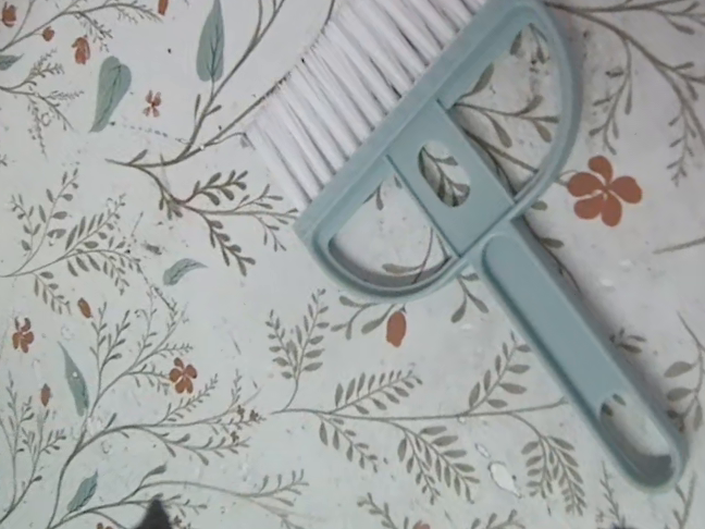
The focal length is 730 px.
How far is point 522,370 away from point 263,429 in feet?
0.347

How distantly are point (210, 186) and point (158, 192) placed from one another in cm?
2.9

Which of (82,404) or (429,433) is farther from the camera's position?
(82,404)

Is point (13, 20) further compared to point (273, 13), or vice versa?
point (13, 20)

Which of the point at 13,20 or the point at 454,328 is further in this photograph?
the point at 13,20

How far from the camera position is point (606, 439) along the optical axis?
204 mm

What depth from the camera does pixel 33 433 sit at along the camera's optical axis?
361 mm

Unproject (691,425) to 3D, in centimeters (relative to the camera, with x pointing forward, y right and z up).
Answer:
(19.7, 9.0, -3.9)

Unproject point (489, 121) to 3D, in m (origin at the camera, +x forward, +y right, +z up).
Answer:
(0.217, 0.042, 0.041)

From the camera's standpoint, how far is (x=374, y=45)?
0.229 metres

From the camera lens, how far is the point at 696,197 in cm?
18.7

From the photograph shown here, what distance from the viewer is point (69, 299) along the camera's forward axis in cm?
33.6

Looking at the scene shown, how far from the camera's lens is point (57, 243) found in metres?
0.337

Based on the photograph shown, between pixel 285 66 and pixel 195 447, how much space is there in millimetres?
145

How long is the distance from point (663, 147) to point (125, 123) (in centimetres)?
21.2

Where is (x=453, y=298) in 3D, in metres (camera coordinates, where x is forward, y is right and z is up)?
(0.232, 0.032, -0.009)

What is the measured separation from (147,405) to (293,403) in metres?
0.076

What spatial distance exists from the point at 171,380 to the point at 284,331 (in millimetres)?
62

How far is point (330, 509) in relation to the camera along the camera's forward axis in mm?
268

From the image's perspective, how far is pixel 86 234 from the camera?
12.82 inches

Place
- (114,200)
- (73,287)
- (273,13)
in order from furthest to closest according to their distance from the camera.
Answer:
(73,287) → (114,200) → (273,13)

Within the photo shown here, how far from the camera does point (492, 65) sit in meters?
0.213

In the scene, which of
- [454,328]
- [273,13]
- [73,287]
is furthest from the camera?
[73,287]
